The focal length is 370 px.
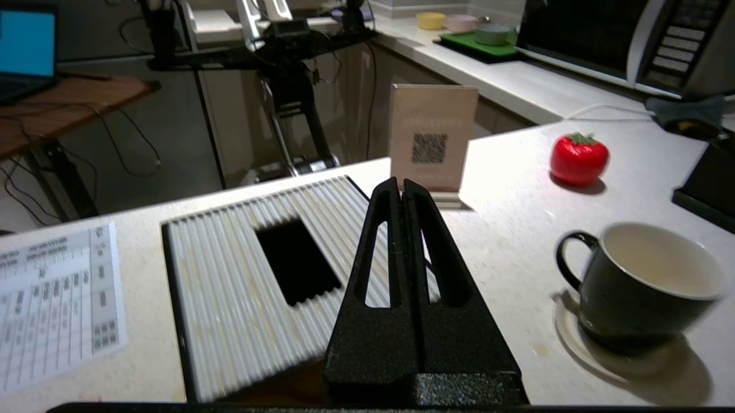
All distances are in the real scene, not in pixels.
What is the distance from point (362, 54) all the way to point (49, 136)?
118.6cm

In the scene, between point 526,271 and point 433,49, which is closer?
point 526,271

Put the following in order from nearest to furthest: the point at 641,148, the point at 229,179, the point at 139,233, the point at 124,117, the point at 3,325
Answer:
the point at 3,325 < the point at 139,233 < the point at 641,148 < the point at 124,117 < the point at 229,179

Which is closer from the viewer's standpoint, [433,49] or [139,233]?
[139,233]

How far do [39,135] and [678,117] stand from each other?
1304 mm

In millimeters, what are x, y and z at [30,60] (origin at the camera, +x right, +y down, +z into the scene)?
(-938, -430, 1019)

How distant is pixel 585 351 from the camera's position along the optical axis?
34.2 cm

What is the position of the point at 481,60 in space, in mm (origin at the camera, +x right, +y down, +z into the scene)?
(336, -463, 1109)

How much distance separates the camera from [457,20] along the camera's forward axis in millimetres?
1443

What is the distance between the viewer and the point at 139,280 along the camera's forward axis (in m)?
0.398

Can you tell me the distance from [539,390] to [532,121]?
0.711 m

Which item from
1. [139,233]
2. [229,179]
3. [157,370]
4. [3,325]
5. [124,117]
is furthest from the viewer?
[229,179]

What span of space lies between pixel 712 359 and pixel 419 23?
1.458 metres

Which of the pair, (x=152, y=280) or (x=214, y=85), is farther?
(x=214, y=85)

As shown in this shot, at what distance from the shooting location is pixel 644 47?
790 mm

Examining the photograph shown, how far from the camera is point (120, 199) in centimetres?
166.0

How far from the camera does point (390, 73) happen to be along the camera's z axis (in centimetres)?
146.6

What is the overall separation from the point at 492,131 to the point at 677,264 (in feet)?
2.443

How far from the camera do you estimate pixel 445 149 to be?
1.611 ft

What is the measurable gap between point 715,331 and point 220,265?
18.01 inches

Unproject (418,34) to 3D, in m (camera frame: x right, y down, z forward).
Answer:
(0.185, -0.679, 1.392)

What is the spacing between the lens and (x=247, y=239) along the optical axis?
222mm

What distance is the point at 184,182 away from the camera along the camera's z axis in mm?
1750
